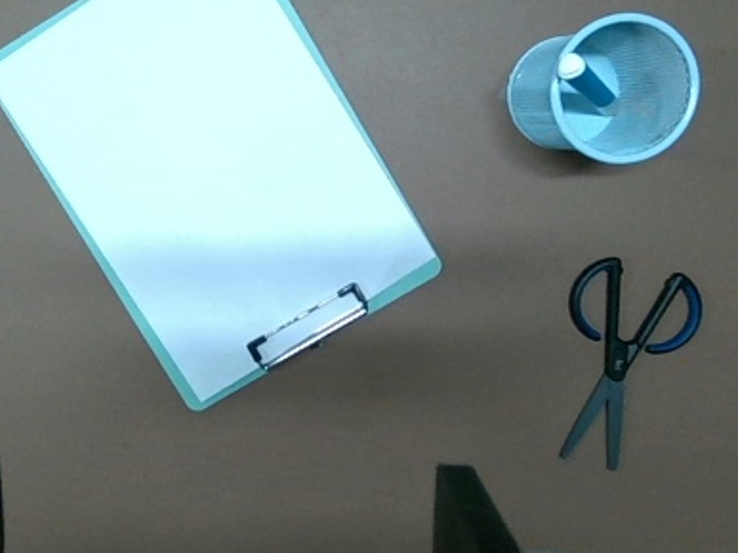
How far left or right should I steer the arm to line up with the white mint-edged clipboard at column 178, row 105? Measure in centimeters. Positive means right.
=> -5.5
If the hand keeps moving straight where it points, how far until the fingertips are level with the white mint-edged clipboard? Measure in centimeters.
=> 39.3
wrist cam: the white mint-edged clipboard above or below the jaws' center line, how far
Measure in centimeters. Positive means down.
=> -9.4
